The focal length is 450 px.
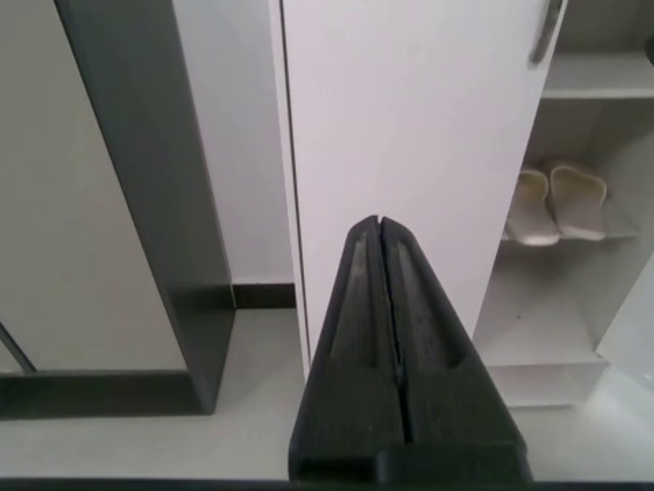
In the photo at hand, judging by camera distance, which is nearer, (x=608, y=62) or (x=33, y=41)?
(x=33, y=41)

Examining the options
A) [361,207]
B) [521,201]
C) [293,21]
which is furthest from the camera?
[521,201]

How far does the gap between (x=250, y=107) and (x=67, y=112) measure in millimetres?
327

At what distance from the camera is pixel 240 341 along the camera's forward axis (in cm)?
94.6

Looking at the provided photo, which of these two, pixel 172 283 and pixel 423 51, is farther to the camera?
pixel 172 283

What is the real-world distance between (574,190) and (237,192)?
22.28 inches

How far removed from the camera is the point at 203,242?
0.785 meters

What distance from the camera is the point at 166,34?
0.619 metres

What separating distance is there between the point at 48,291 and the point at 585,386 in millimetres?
864

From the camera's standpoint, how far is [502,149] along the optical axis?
47.4cm

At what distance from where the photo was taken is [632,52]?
23.69 inches

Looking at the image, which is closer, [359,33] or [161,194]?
[359,33]

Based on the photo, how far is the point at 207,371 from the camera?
794 mm

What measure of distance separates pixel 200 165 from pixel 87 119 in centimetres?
31.3

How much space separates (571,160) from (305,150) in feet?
1.831

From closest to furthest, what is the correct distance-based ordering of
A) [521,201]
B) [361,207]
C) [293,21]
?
[293,21]
[361,207]
[521,201]

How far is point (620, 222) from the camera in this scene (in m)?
0.657

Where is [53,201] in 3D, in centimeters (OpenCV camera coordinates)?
(-30.7, -5.0, 52.0)

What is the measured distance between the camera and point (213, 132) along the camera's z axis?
30.13 inches

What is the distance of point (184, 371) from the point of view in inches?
28.69

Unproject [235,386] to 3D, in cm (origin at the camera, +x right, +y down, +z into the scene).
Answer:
(-17.8, 27.2, 87.6)

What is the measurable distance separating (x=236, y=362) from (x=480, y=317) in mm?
480

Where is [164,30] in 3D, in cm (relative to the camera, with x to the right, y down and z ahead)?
(-21.5, -28.3, 60.8)
